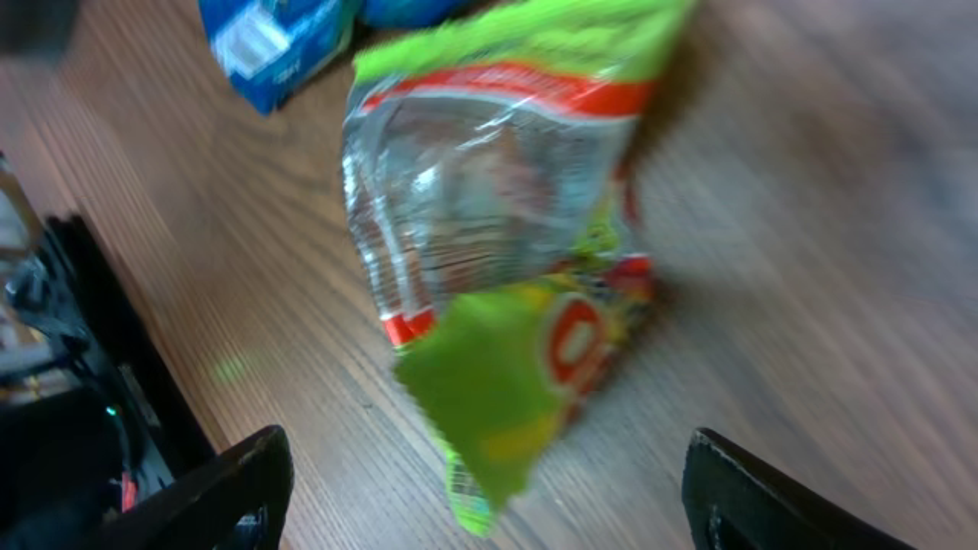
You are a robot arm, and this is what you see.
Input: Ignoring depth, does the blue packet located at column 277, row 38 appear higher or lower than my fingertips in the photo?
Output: higher
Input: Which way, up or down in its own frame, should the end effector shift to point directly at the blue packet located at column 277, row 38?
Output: up
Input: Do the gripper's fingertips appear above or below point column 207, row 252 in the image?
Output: below
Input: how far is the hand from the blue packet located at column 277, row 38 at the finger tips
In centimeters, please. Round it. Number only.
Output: 16
